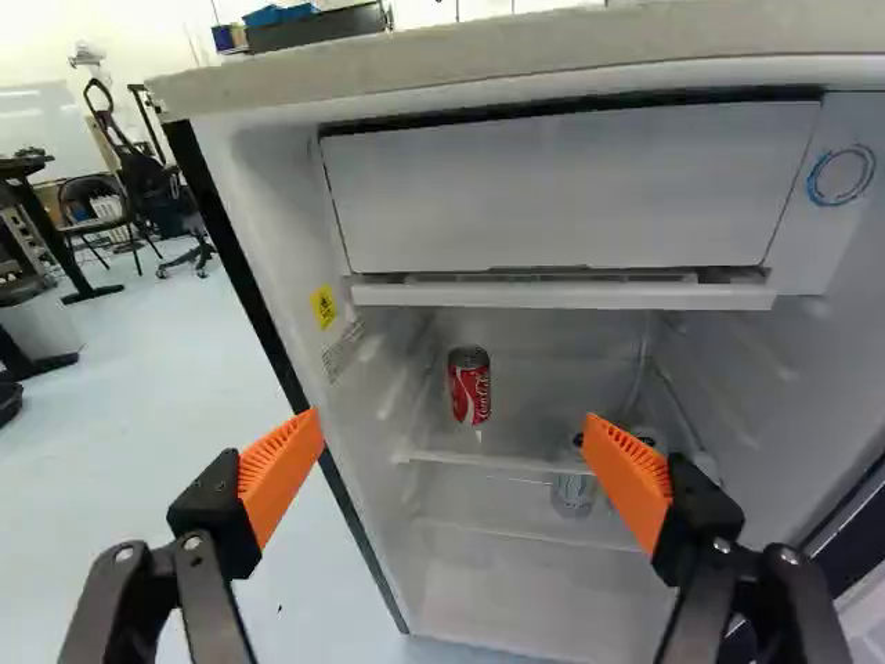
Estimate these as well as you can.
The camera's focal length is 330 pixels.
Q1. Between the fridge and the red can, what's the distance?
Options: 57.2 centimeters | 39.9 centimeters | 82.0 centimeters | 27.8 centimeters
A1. 27.8 centimeters

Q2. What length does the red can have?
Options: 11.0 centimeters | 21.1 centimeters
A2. 11.0 centimeters

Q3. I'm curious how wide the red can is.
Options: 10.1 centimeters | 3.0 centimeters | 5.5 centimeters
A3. 5.5 centimeters

